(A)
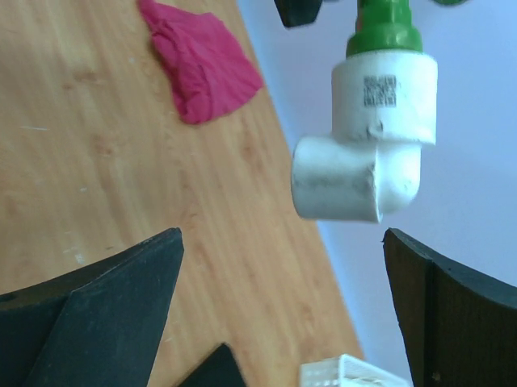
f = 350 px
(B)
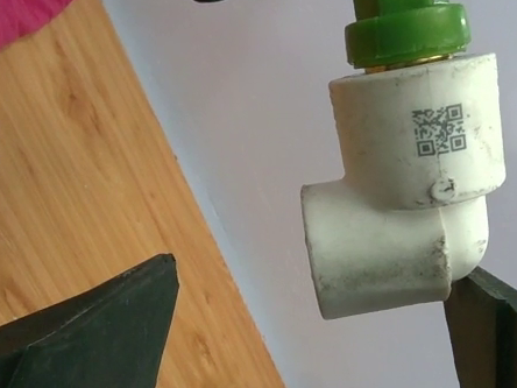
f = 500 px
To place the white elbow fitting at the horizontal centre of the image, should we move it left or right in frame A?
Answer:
left
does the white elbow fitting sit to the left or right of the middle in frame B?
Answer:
right
